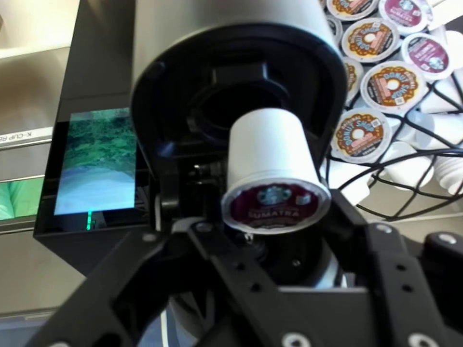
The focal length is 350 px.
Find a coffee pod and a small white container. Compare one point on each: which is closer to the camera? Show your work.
Coffee pod: pixel (369, 42), depth ≈ 33.8 cm
Small white container: pixel (275, 201), depth ≈ 15.5 cm
Compare the depths: 15.5 < 33.8
Closer to the camera: small white container
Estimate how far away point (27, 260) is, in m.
0.47
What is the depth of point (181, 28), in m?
0.16
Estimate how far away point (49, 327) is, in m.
0.08
